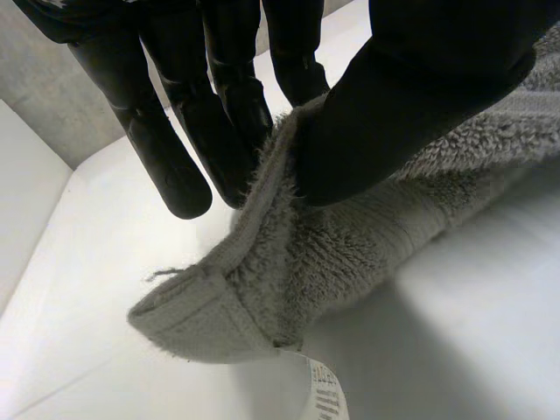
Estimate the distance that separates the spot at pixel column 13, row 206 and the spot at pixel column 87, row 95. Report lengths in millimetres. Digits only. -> 246
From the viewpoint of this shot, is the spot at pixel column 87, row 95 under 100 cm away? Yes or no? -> yes
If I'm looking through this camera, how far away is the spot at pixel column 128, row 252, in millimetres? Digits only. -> 358
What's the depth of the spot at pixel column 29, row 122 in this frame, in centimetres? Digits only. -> 60.9
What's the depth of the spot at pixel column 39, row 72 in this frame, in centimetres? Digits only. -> 57.8
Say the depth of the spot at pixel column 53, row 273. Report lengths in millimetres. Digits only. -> 391
